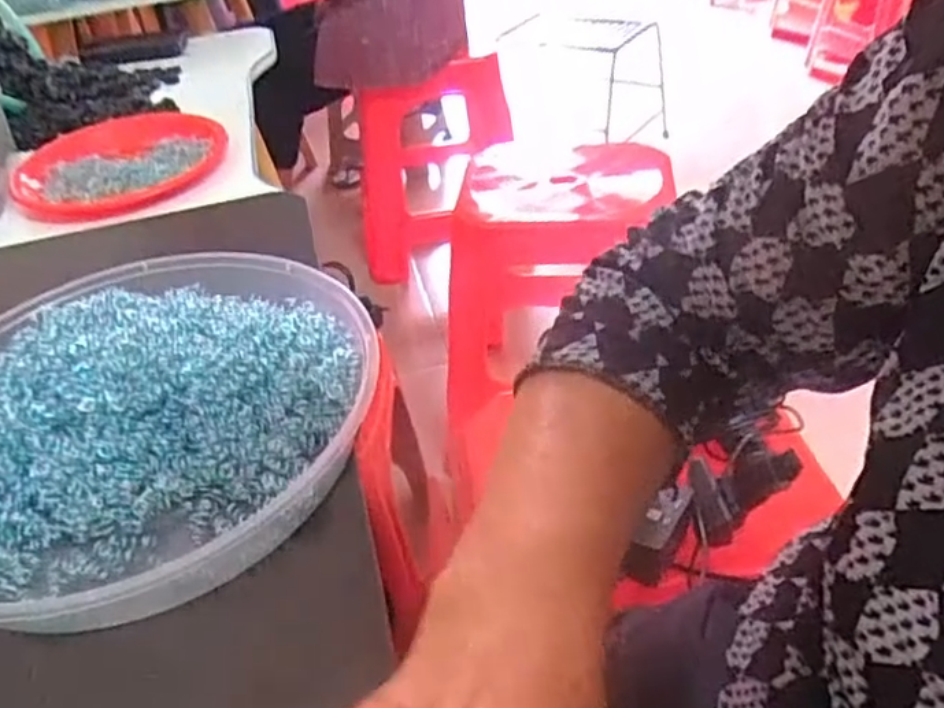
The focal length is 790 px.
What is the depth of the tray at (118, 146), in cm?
89.9
